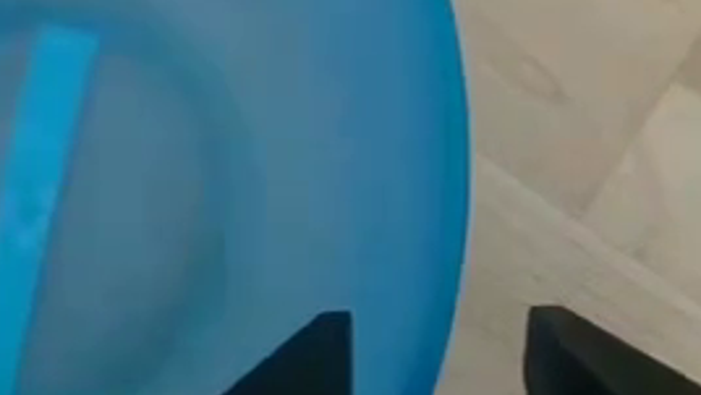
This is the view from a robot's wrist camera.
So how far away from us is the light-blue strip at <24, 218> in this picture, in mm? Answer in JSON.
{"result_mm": 164}
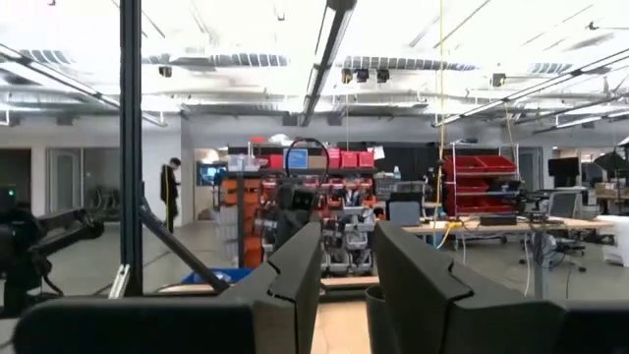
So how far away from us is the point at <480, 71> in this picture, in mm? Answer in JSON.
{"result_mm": 4425}
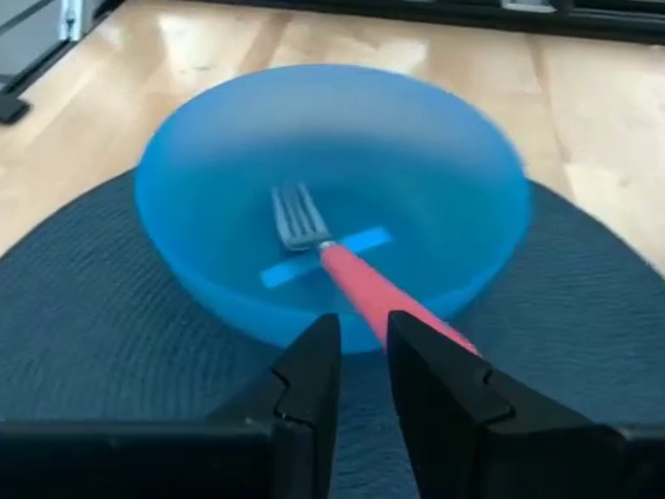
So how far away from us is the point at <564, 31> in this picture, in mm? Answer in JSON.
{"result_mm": 449}
